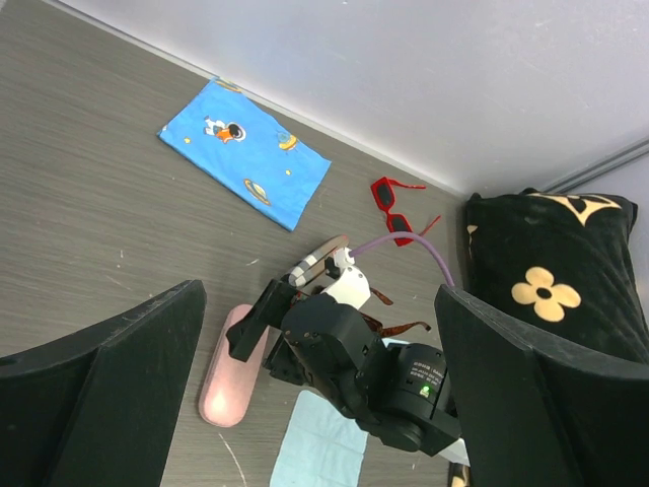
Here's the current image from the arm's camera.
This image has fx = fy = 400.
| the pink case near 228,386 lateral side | left |
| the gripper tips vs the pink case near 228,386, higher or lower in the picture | higher |
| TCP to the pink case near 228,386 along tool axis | 10 cm |
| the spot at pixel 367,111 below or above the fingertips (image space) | above |
